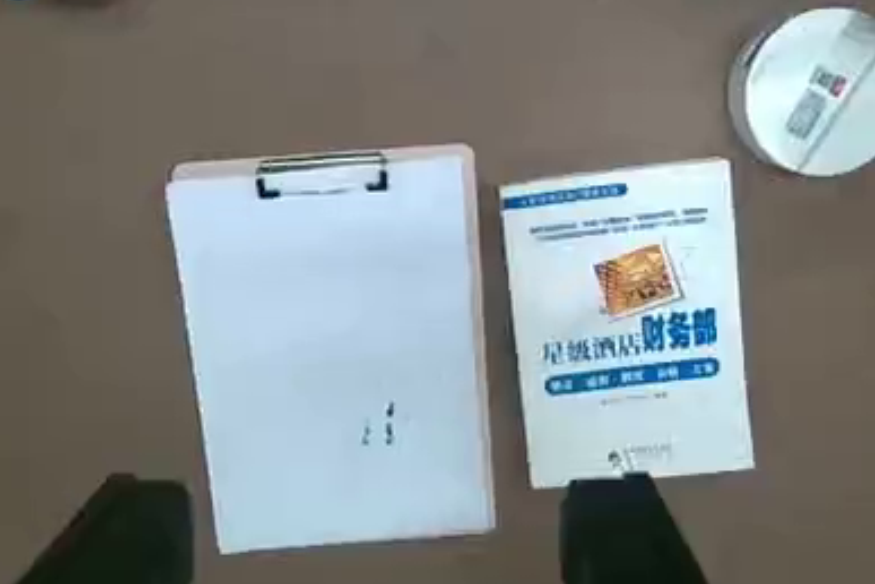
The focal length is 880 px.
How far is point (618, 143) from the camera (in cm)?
64.5
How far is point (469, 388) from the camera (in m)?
0.669
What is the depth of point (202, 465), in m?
0.681
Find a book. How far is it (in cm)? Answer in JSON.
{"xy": [629, 322], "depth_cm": 65.4}
